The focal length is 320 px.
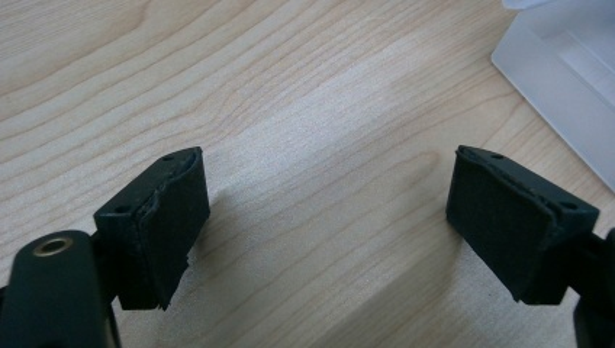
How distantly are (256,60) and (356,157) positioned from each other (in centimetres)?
5.8

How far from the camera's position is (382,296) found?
92mm

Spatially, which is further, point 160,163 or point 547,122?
point 547,122

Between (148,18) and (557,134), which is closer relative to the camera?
(557,134)

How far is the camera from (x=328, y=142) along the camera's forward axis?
11.3cm

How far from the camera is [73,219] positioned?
0.330 ft

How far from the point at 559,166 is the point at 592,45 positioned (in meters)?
0.066

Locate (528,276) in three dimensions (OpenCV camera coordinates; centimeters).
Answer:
(4.6, 2.1, 6.5)

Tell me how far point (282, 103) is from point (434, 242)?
0.072 m

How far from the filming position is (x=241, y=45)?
13.2cm

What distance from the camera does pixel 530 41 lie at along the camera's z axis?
0.112m

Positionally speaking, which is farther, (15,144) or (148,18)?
(148,18)

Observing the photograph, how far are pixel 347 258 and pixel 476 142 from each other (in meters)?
0.064

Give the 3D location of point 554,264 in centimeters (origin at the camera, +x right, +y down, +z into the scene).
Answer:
(4.9, 1.8, 6.2)

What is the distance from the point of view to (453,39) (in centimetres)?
13.5

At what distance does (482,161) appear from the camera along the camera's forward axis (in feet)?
0.257

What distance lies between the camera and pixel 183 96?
0.121 m
